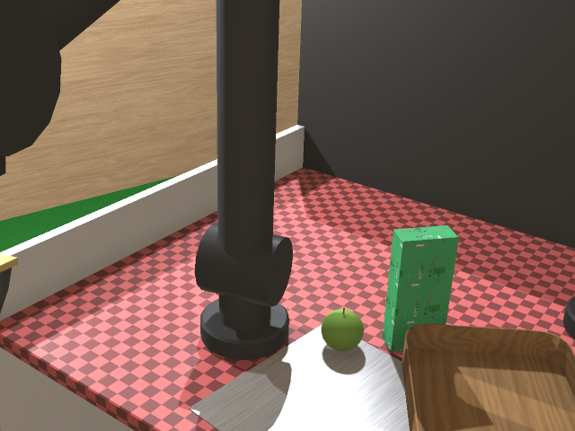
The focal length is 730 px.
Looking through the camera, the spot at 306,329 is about 113.1 centimetres away.
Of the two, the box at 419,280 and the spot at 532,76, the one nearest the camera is the box at 419,280.
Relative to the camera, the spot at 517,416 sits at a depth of 96.0 centimetres.
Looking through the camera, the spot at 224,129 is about 94.2 centimetres away.
